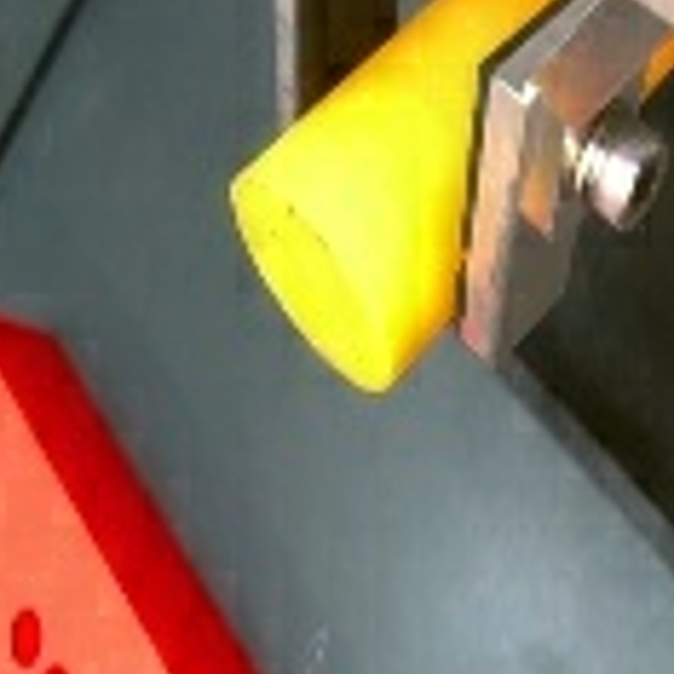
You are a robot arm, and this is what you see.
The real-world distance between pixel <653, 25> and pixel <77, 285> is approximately 313 millimetres.
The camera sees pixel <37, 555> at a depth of 316 millimetres.
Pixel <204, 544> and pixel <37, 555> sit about 62 millimetres from each other.
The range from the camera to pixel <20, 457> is 325 millimetres.
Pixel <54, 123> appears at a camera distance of 409 millimetres.
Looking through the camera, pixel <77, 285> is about 391 millimetres away.
